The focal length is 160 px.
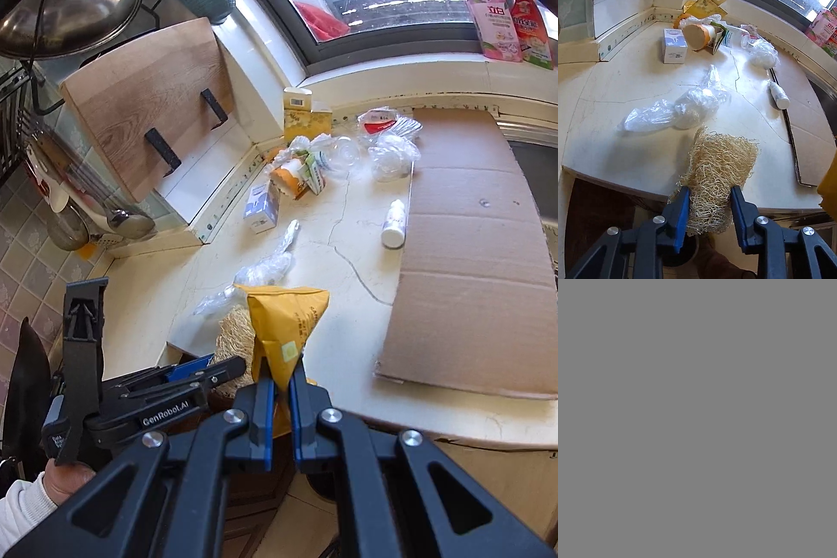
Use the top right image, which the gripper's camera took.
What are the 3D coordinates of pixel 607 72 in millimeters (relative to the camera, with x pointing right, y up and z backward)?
(-144, 109, -202)

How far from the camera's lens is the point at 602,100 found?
0.174m

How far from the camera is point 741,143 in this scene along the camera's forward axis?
0.399ft

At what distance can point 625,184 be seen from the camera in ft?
0.442

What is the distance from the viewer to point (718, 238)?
771 mm

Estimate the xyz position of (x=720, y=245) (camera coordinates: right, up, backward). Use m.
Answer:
(0.126, -0.614, -0.752)

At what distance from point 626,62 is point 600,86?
6.6 cm

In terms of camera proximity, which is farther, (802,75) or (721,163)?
(802,75)

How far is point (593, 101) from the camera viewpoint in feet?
0.562

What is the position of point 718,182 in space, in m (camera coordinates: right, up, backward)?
(0.015, -0.031, -0.110)

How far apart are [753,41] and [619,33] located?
1.062 feet

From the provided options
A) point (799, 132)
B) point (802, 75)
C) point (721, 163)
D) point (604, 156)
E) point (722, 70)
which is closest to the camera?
point (721, 163)

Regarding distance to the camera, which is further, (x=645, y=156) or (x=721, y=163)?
(x=645, y=156)

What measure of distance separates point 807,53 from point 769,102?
0.467m

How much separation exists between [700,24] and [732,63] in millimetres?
107

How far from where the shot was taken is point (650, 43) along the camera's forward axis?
0.865 feet

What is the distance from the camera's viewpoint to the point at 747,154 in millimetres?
121

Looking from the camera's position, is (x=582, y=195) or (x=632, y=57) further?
(x=632, y=57)

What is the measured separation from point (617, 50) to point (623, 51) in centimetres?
1.4

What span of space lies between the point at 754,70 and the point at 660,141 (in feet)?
0.836

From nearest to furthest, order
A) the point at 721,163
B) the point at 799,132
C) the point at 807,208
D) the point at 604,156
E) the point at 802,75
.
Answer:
the point at 721,163 → the point at 604,156 → the point at 807,208 → the point at 799,132 → the point at 802,75

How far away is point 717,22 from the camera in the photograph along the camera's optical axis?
256 mm

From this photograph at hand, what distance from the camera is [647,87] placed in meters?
0.201
